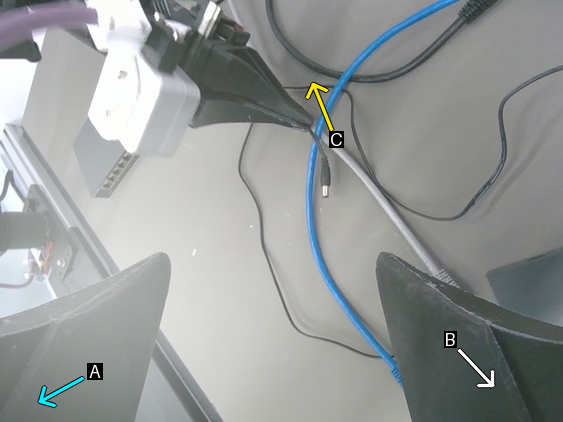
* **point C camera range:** 31.0 cm
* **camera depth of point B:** 6.9 cm
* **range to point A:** 6.7 cm
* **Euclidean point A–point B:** 9.1 cm
